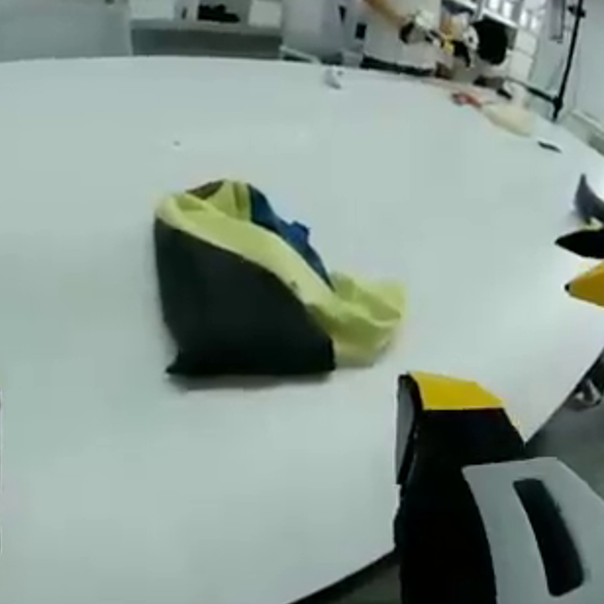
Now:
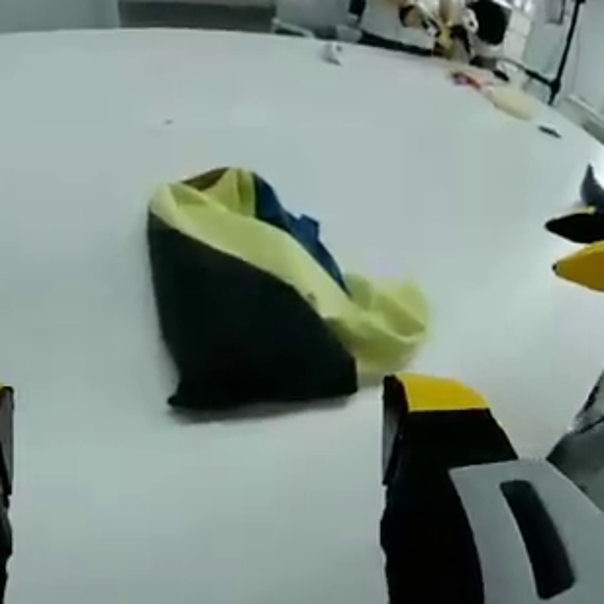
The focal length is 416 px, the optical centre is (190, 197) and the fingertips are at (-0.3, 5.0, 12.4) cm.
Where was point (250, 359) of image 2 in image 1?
[238, 337]
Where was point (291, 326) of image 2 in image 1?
[277, 312]
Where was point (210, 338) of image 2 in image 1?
[206, 321]
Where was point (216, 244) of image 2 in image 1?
[215, 241]
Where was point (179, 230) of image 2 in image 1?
[182, 230]
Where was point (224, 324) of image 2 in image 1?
[218, 307]
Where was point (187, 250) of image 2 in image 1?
[189, 247]
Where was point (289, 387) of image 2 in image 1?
[273, 363]
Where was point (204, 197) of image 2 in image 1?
[205, 204]
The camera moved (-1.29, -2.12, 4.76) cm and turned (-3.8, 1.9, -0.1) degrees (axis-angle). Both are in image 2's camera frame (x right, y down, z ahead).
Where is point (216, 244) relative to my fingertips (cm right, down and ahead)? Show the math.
In image 1: (215, 241)
Lens distortion: small
With the camera's turn undone = (215, 241) rotated by (3.8, -1.9, 0.1) degrees = (201, 213)
Disparity in y = 213 - 244 = -31 px
Pixels from centre = 213 - 197 = 16 px
Depth = (focal length * move down - pixels from centre * move ahead) / disparity = (416 * (-2.12) - 16 * 4.76) / (-31) = (-881.92 - 76.16) / (-31) = -958.08 / (-31) = 30.9 cm
Right of the camera = (x - centre x) * depth / focal length = (216 - 190) * 30.9 / 416 = 1.9 cm
Down from the camera = (y - centre y) * depth / focal length = (244 - 197) * 30.9 / 416 = 3.5 cm
From the fingertips = (right, down, depth) - fingertips = (1.9, 3.5, 30.9) - (-0.3, 5.0, 12.4) = (2.2, -1.5, 18.5) cm
If I closed now, would that point be between the fingertips? no
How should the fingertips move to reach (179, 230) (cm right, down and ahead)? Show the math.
In image 1: (182, 230)
Lens distortion: small
With the camera's turn undone = (182, 230) rotated by (3.8, -1.9, 0.1) degrees = (168, 202)
Disparity in y = 202 - 230 = -28 px
Pixels from centre = 202 - 197 = 5 px
Depth = (focal length * move down - pixels from centre * move ahead) / disparity = (416 * (-2.12) - 5 * 4.76) / (-28) = (-881.92 - 23.8) / (-28) = -905.72 / (-28) = 32.3 cm
Right of the camera = (x - centre x) * depth / focal length = (179 - 190) * 32.3 / 416 = -0.9 cm
Down from the camera = (y - centre y) * depth / focal length = (230 - 197) * 32.3 / 416 = 2.6 cm
From the fingertips = (right, down, depth) - fingertips = (-0.9, 2.6, 32.3) - (-0.3, 5.0, 12.4) = (-0.6, -2.4, 19.9) cm
If I closed now, would that point be between the fingertips? no
